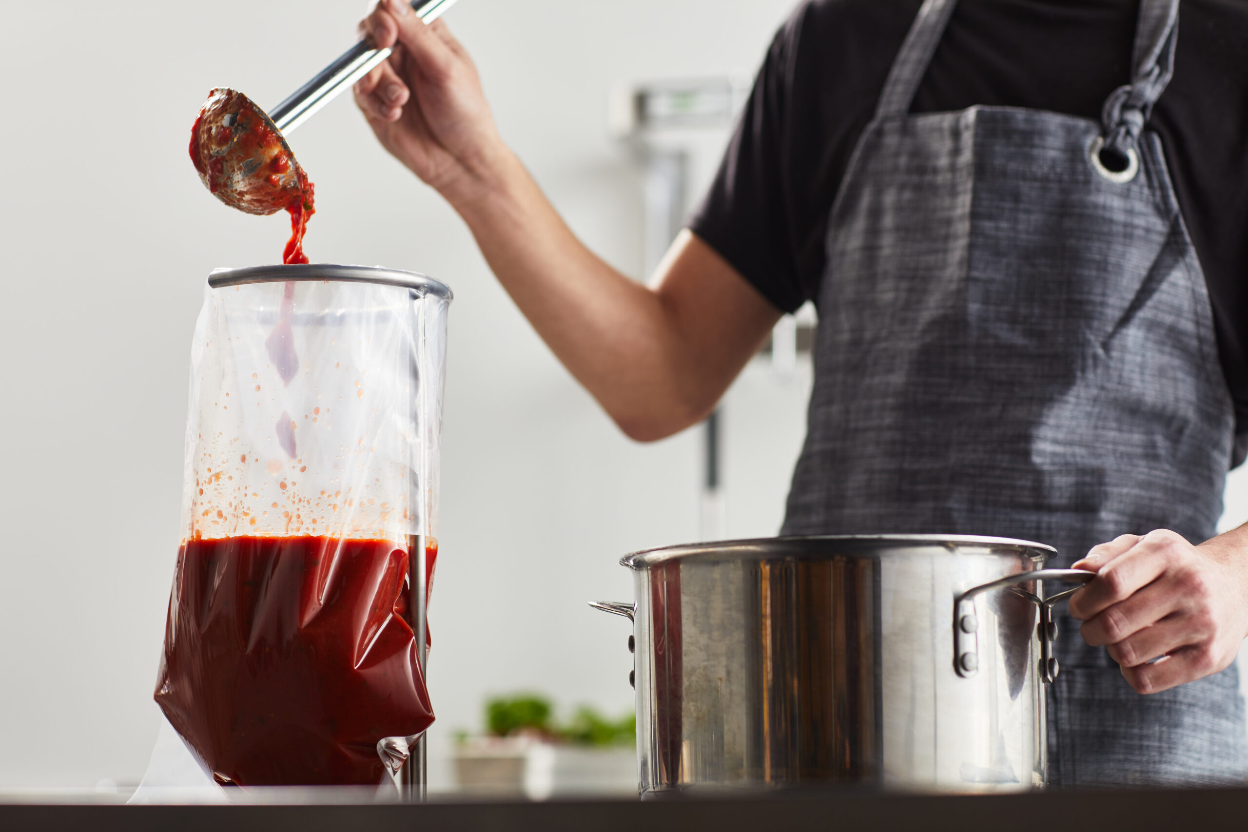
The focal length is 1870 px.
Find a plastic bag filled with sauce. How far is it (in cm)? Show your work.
Position in the image: (306, 524)
Edge pixels: (283, 782), (328, 270)
Apparent size = √((328 - 283)² + (782 - 270)²) = 514 px
Physical size ≈ 36.2 cm
Depth = focal length · physical size / apparent size = 1870 · 36.2 / 514 = 131.7 cm
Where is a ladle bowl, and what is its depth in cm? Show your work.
Position in the image: (245, 155)
Edge pixels: (205, 103), (283, 208)
Apparent size = √((283 - 205)² + (208 - 103)²) = 131 px
Physical size ≈ 10.3 cm
Depth = focal length · physical size / apparent size = 1870 · 10.3 / 131 = 147.0 cm
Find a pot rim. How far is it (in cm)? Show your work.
Position in the image: (830, 549)
Edge pixels: (620, 560), (1055, 549)
Apparent size = √((1055 - 620)² + (560 - 549)²) = 435 px
Physical size ≈ 28.1 cm
Depth = focal length · physical size / apparent size = 1870 · 28.1 / 435 = 120.8 cm
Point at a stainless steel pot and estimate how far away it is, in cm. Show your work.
Position in the image: (844, 663)
Edge pixels: (634, 666), (1053, 659)
Apparent size = √((1053 - 634)² + (666 - 659)²) = 419 px
Physical size ≈ 27.0 cm
Depth = focal length · physical size / apparent size = 1870 · 27.0 / 419 = 120.5 cm
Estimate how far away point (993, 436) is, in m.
1.877
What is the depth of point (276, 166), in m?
1.459
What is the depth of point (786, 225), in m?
2.162
